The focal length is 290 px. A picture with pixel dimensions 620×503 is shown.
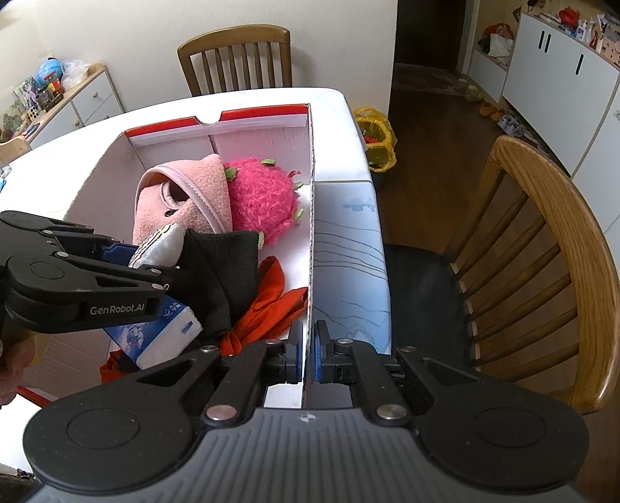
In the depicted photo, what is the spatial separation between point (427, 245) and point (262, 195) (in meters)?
1.061

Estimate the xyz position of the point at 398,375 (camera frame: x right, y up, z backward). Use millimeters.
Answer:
(28, -36, -82)

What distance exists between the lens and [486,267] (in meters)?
0.971

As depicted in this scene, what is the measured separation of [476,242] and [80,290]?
1276 millimetres

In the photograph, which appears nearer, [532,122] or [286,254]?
[286,254]

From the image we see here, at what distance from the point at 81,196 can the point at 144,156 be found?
0.101 m

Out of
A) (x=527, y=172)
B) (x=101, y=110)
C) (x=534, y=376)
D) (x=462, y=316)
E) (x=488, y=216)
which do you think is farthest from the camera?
(x=488, y=216)

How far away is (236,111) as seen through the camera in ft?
0.806

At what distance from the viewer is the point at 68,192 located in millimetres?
382

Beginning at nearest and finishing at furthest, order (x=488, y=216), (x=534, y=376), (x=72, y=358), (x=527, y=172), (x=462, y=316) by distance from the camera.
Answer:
(x=72, y=358), (x=527, y=172), (x=462, y=316), (x=534, y=376), (x=488, y=216)

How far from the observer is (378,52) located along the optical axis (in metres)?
0.964

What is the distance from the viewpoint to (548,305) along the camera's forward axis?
92.1cm

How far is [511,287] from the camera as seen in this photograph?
44.8cm

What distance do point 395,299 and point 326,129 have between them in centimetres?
37.8

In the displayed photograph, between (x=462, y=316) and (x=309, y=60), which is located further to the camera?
(x=309, y=60)

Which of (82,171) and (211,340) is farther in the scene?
(82,171)

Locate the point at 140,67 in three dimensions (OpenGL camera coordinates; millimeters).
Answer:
(-769, 874, -928)

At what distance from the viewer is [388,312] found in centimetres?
24.8

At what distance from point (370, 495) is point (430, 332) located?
0.583 meters

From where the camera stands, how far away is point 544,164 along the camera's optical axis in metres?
0.323

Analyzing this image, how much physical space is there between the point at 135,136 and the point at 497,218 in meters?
1.457

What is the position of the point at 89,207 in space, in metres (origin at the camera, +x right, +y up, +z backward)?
(-0.211, 0.049, -0.215)

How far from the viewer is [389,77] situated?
106.9 centimetres
